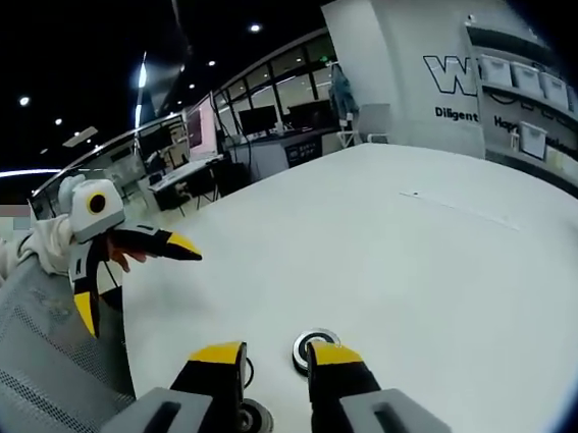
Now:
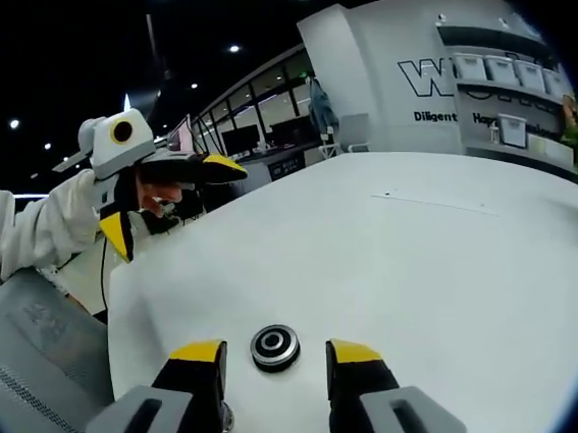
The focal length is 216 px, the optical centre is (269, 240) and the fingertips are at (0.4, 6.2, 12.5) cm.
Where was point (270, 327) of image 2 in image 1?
[312, 330]
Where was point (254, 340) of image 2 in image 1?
[296, 343]
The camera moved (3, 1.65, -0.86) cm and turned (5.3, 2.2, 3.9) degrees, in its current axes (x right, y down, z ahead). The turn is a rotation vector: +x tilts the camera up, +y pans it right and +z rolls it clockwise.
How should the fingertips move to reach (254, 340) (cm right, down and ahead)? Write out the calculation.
Same point in image 1: (296, 343)
Lens distortion: too large to triangulate
Depth ≈ 17.6 cm
Right of the camera ≈ -1.4 cm
Down from the camera ≈ 8.8 cm
From the fingertips = (right, down, depth) − fingertips = (-1.4, 8.8, 17.6) − (0.4, 6.2, 12.5) = (-1.8, 2.6, 5.1) cm
Between the fingers? no
